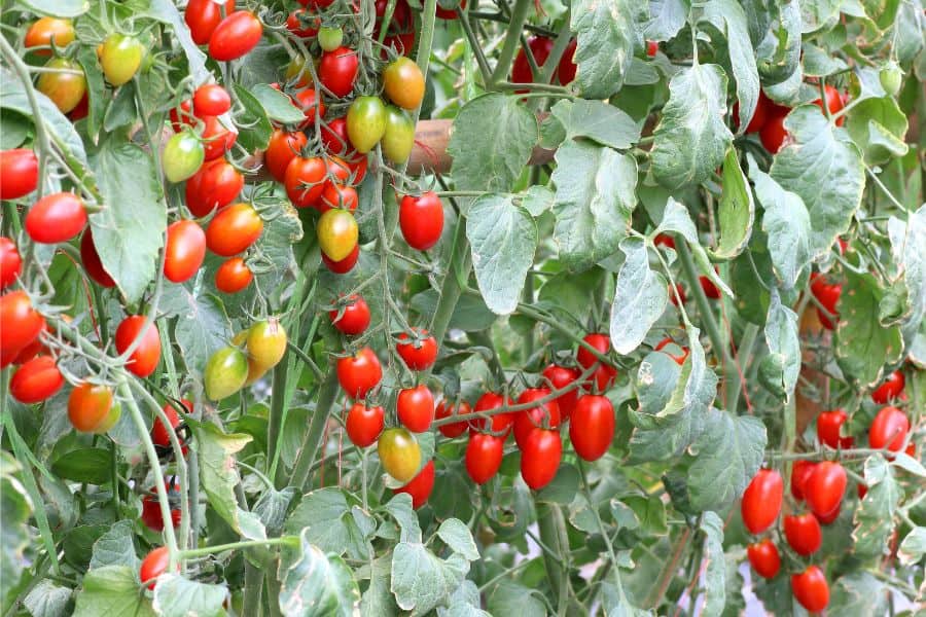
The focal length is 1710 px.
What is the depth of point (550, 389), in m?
1.158
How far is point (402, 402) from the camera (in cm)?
100.9
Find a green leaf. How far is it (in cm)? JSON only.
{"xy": [129, 216], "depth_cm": 82.2}
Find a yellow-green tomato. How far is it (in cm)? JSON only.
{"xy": [399, 454], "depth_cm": 101.8}
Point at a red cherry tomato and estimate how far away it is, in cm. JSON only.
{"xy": [592, 427], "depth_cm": 113.2}
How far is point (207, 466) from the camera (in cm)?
91.4
